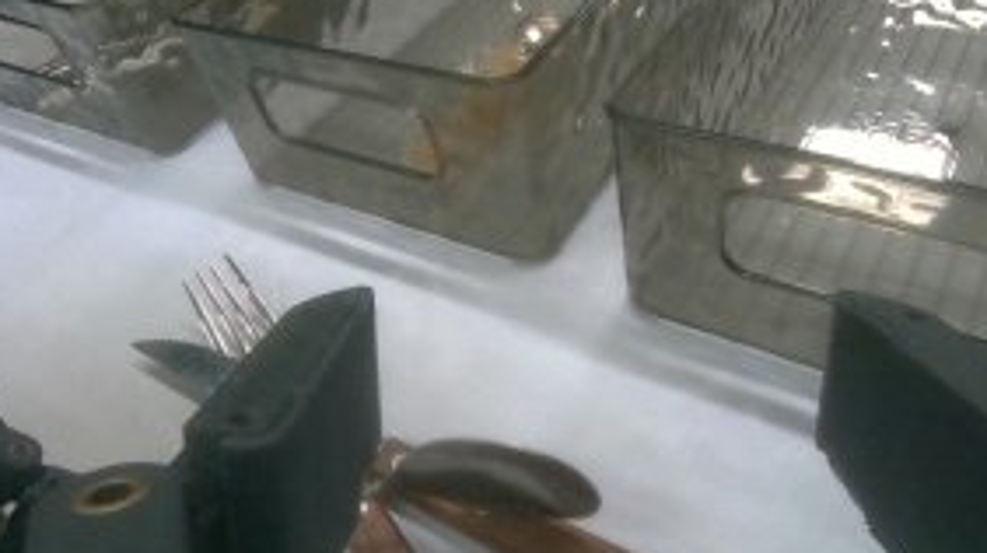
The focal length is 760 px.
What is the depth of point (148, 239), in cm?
31.5
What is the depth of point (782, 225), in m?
0.26
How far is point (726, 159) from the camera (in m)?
0.19
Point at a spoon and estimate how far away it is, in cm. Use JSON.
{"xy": [491, 481], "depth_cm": 19.2}
